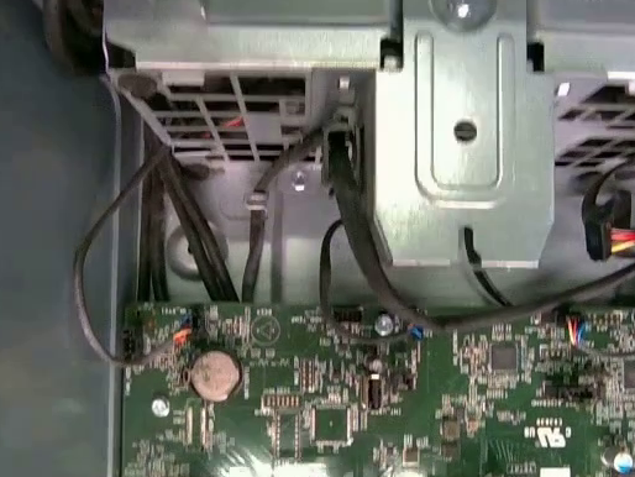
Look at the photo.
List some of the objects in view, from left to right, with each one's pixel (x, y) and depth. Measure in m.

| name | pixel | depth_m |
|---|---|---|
| black cable | [143, 273] | 0.219 |
| black cable | [157, 236] | 0.223 |
| black cable | [176, 188] | 0.214 |
| black cable | [208, 274] | 0.218 |
| black cable | [313, 141] | 0.181 |
| black cable | [475, 260] | 0.128 |
| black cable connector | [599, 221] | 0.169 |

